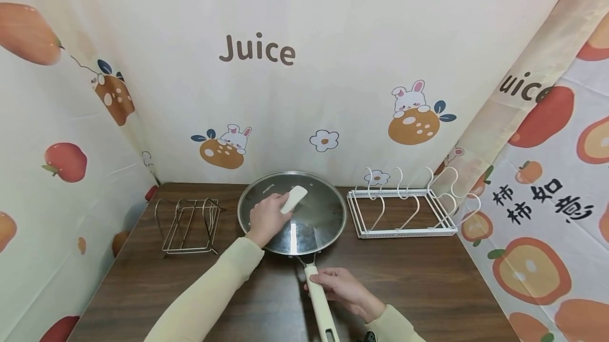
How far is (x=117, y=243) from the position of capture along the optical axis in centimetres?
62.2

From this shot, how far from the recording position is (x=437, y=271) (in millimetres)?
626

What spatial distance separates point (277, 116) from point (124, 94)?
40.0 centimetres

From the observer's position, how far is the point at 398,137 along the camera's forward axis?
0.66 meters

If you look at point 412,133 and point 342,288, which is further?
point 412,133

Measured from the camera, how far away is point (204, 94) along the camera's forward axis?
0.52 metres

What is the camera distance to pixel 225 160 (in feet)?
2.27

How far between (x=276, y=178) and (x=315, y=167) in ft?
0.45

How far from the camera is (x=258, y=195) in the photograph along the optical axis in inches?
29.00

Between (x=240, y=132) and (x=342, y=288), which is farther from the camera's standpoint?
(x=240, y=132)

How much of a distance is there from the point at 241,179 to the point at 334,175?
0.33 m

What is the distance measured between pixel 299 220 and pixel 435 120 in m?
0.52

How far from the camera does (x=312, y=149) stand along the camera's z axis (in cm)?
67.6

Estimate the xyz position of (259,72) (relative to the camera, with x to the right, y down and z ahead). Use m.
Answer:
(-0.100, -0.245, 0.494)

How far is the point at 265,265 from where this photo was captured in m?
0.60

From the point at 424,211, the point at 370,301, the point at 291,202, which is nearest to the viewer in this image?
the point at 370,301

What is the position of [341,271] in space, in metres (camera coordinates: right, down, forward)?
(0.082, 0.250, 0.494)

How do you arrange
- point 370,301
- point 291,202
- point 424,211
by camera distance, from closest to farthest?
point 370,301, point 291,202, point 424,211

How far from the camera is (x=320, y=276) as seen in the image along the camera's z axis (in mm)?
477

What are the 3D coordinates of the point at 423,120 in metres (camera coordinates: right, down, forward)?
(0.327, -0.155, 0.607)

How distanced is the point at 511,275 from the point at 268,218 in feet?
1.98

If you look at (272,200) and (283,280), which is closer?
(272,200)

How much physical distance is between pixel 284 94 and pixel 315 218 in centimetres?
44.7
